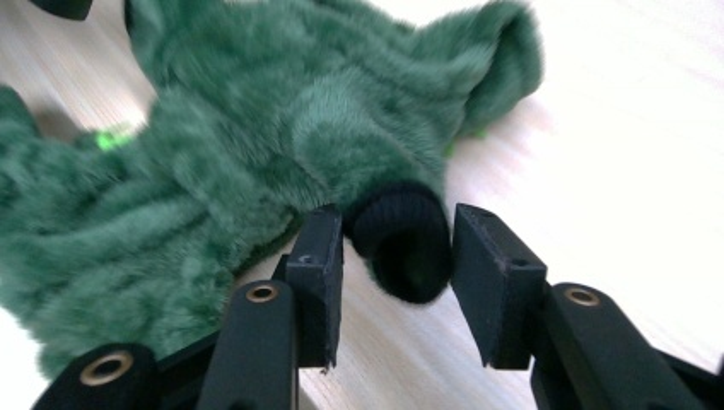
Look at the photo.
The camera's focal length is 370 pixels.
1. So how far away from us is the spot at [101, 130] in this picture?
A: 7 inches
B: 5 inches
A: 7 inches
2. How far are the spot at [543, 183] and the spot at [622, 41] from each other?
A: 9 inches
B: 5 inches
B: 5 inches
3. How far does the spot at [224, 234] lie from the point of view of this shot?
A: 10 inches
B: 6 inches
B: 6 inches
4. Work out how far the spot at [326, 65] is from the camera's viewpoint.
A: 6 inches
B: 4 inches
A: 6 inches
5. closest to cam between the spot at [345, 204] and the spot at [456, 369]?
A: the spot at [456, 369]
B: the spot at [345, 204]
B: the spot at [345, 204]
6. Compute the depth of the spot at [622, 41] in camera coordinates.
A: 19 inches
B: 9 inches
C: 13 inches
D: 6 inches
B: 9 inches
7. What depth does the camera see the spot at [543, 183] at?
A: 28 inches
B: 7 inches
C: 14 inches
B: 7 inches
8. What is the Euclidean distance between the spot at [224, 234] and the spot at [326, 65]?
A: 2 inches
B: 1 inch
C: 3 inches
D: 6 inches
C: 3 inches
